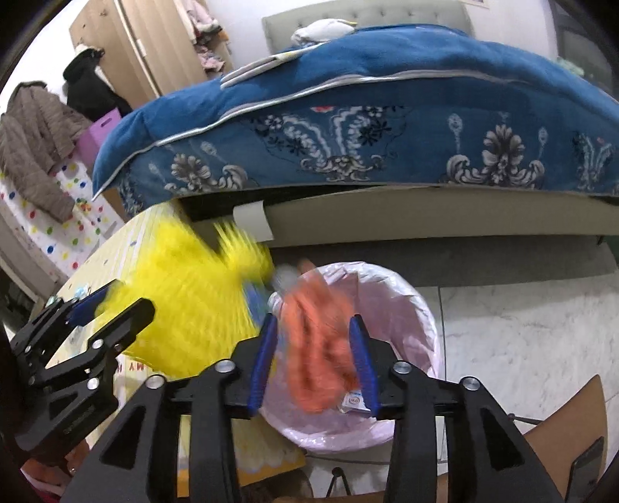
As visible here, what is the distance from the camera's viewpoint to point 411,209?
0.47m

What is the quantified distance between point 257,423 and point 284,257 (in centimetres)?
53.6

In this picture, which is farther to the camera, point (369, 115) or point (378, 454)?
point (378, 454)

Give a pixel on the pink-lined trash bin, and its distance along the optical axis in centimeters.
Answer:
(422, 310), 29.1 centimeters

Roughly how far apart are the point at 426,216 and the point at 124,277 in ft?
1.89

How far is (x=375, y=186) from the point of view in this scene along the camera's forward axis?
43.6 centimetres

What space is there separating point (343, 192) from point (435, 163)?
193 mm

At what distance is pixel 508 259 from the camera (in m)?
0.55

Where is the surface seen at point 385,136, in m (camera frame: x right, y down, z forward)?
(0.112, -0.195, 0.316)

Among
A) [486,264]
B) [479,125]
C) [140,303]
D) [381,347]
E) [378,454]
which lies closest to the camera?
[381,347]

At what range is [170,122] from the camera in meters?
0.32

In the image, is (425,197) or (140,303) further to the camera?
(425,197)

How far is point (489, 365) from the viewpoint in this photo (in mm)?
418

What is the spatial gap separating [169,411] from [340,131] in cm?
37.7

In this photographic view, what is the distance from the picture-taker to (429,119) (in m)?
0.28

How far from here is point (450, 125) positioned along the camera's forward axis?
10.78 inches

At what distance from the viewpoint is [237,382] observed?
7.3cm

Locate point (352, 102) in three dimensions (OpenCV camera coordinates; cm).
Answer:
(5.7, -23.0, 28.3)

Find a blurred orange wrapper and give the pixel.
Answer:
[321, 348]
